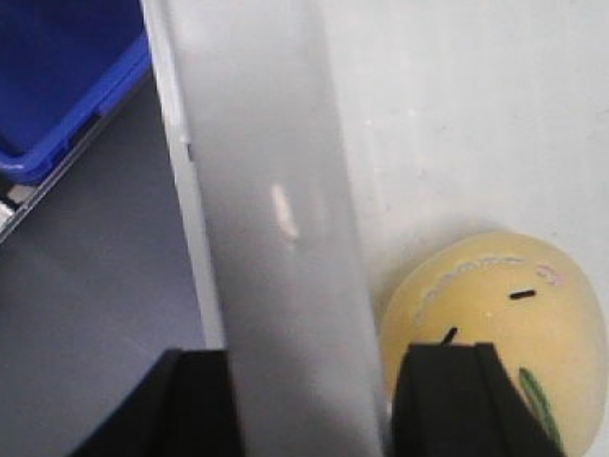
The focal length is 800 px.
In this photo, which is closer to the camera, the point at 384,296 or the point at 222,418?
the point at 222,418

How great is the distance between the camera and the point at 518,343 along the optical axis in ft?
0.832

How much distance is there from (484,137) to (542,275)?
0.240ft

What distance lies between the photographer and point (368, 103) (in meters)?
0.308

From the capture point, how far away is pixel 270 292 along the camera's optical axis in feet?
0.243

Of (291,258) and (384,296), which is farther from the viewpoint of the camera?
(384,296)

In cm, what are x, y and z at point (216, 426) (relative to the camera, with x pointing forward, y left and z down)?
(9.2, 1.0, 2.2)

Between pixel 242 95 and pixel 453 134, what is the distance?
0.839 feet

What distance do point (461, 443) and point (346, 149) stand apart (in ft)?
0.755

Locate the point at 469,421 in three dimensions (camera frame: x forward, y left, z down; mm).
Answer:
(86, -17, 20)

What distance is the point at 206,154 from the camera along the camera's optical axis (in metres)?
0.073

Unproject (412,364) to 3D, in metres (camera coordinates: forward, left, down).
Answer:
(0.096, -0.013, 0.016)

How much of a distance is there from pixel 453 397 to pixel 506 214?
0.243m

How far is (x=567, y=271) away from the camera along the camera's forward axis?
0.924ft

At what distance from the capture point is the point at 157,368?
0.337ft

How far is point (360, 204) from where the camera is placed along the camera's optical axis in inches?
12.17

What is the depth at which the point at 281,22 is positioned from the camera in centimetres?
7.2

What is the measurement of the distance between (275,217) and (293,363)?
14 millimetres

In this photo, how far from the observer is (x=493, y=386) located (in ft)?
0.307

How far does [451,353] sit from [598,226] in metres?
0.256

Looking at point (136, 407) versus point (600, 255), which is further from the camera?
point (600, 255)
